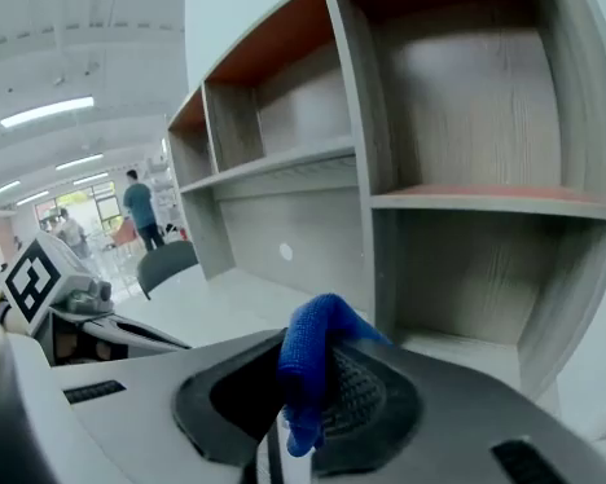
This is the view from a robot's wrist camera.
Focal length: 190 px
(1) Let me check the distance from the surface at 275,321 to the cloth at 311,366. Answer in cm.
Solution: Roughly 40.1 cm
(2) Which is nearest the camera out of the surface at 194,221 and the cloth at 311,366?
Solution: The cloth at 311,366
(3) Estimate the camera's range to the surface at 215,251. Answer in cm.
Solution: Roughly 70.7 cm
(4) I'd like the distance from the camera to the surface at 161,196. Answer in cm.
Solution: Roughly 386.9 cm
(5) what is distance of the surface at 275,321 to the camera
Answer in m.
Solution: Roughly 0.448 m
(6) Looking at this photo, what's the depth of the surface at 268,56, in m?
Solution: Roughly 0.280 m
